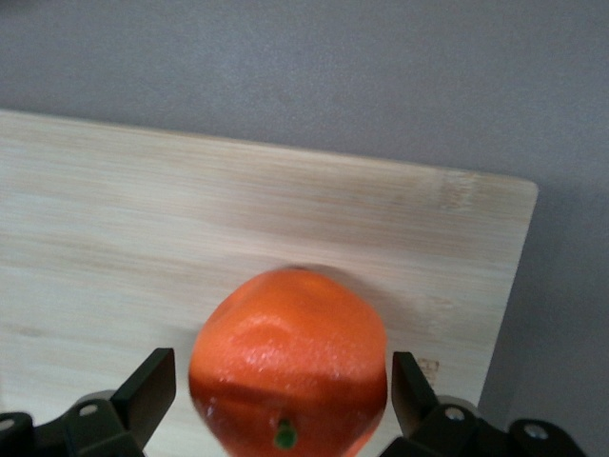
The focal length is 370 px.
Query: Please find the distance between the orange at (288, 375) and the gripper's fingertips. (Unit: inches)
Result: 1.8 inches
